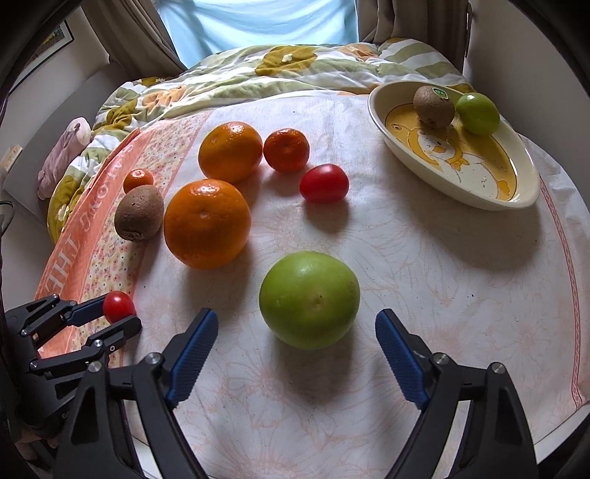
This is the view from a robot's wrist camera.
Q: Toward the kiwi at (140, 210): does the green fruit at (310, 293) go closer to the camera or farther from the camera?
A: Farther.
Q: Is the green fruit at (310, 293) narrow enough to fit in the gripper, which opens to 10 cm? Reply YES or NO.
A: YES.
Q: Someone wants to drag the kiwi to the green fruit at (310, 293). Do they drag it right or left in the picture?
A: Right.
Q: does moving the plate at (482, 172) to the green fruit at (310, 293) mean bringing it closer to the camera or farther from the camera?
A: Closer.
